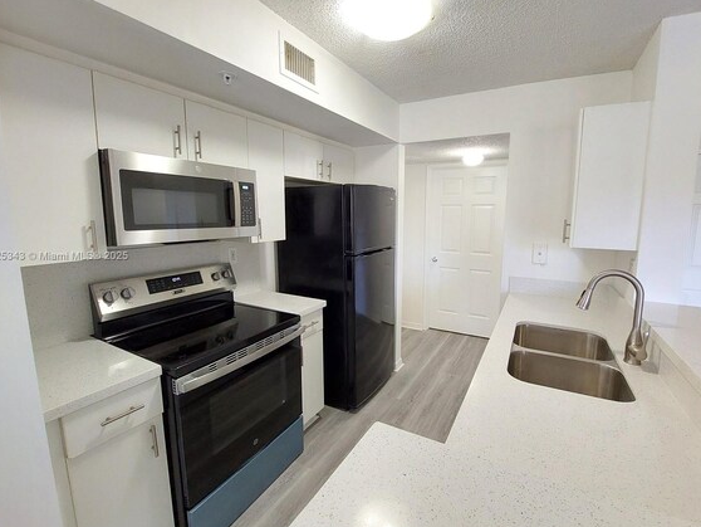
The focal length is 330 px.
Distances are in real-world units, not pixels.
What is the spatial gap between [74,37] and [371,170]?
6.86ft

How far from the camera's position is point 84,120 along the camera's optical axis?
130cm

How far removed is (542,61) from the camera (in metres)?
1.85

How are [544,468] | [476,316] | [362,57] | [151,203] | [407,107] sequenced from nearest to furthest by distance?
[544,468], [151,203], [362,57], [407,107], [476,316]

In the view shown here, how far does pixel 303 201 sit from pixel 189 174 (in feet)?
3.02

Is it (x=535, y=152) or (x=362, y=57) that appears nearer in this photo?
(x=362, y=57)

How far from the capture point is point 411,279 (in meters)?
4.22

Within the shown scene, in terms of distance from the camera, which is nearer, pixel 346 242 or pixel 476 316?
pixel 346 242

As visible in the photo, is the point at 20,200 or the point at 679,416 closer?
the point at 679,416

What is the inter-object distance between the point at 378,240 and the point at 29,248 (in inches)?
74.2

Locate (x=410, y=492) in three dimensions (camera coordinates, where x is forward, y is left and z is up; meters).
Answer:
(0.63, -0.11, -0.43)

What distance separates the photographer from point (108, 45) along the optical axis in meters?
1.21

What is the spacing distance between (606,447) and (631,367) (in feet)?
1.99

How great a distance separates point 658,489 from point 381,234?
2065 millimetres

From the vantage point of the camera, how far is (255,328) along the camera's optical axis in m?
1.74

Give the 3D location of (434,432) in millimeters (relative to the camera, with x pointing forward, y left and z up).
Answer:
(2277, -577, -1145)

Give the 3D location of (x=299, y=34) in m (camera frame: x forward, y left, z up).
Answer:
(1.63, 0.24, 1.12)

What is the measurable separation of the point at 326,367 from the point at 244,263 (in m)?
0.96

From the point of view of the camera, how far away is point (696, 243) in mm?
2662

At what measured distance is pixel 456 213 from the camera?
12.6ft

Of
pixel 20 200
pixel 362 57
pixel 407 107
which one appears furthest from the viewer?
pixel 407 107

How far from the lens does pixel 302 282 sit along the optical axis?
8.14 ft

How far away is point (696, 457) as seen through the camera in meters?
0.78
